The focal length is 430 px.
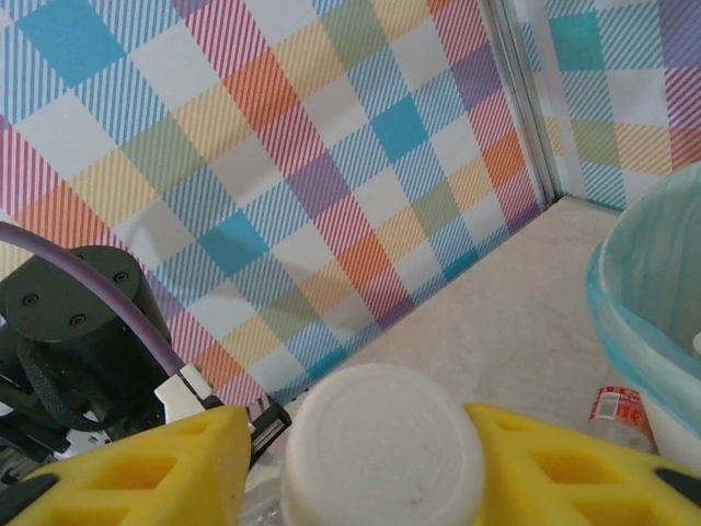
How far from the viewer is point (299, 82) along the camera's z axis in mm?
664

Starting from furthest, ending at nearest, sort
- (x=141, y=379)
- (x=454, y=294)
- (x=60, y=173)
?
1. (x=454, y=294)
2. (x=60, y=173)
3. (x=141, y=379)

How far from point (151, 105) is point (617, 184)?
778mm

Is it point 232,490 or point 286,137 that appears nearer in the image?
point 232,490

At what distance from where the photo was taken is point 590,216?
0.791m

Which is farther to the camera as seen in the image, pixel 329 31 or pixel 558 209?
pixel 558 209

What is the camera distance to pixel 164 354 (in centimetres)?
17.9

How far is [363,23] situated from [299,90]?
0.143 metres

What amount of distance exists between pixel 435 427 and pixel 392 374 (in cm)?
1.3

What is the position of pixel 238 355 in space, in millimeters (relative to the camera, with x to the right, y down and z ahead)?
(-199, 169, 801)

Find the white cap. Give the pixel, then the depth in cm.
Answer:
[383,449], 7.2 cm

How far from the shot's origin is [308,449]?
7.2cm

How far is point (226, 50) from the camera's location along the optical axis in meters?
0.613

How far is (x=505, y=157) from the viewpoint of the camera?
0.859 m

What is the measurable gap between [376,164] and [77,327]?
0.634 meters

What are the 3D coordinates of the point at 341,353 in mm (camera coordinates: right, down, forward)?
(-9, 183, 888)

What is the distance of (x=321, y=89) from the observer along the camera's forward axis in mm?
679

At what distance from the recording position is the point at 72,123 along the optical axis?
58.0cm
